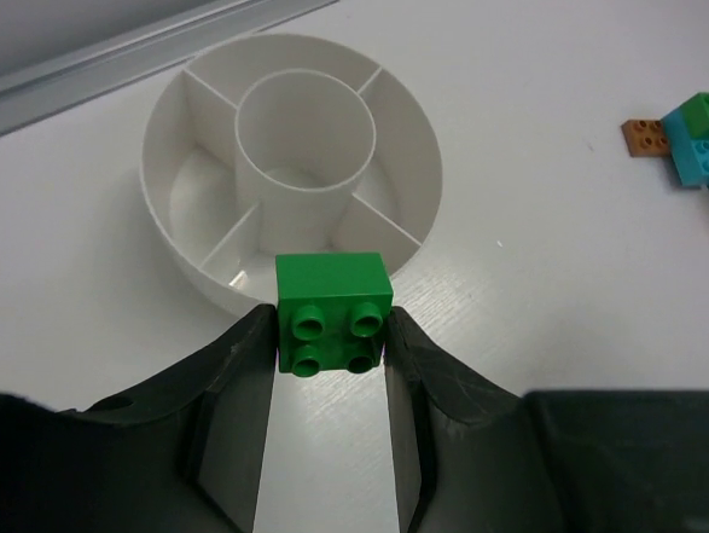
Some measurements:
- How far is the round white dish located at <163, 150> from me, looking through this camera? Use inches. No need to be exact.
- 10in
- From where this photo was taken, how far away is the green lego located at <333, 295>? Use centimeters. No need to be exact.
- 13cm
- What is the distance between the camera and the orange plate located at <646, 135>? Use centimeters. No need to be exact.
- 39cm
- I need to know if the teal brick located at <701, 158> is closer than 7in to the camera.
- no
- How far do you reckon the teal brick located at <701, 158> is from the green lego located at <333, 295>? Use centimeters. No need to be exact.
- 39cm
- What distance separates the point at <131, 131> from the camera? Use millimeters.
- 311mm
